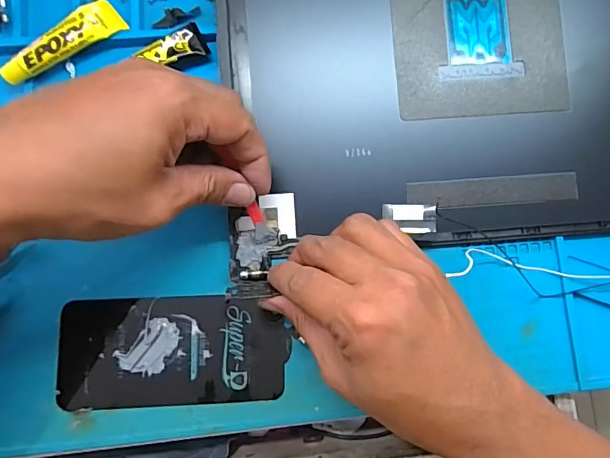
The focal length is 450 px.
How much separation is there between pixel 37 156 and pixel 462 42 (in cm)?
26.2

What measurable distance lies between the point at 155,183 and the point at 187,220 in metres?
0.096

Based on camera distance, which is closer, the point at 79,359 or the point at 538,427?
the point at 538,427

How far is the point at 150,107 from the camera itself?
0.675ft

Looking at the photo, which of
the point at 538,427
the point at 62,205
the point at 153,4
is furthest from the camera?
the point at 153,4

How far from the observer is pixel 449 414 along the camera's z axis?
0.708 ft

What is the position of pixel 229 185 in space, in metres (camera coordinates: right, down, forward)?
(-0.042, -0.026, 0.266)

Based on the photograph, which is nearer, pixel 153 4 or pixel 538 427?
pixel 538 427

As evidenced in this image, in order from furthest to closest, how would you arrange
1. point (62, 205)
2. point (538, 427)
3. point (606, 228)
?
point (606, 228) > point (538, 427) > point (62, 205)

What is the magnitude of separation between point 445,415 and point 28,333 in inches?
10.44

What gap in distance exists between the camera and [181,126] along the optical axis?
0.217 meters

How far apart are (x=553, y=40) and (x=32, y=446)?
43.6cm

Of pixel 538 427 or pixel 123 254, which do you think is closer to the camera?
pixel 538 427

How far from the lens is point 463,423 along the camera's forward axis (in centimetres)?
21.7

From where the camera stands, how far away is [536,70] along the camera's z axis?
0.957ft

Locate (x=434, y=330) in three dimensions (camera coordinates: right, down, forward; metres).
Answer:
(0.065, 0.050, 0.215)

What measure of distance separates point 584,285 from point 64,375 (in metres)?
0.346

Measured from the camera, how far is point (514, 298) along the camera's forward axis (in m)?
0.292

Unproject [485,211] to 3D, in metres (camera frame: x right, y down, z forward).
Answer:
(0.125, -0.012, 0.292)

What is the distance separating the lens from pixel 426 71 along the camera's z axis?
0.980 ft

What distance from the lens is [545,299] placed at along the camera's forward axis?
11.40 inches

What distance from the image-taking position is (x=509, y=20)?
29.5 cm

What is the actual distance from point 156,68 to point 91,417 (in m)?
0.225
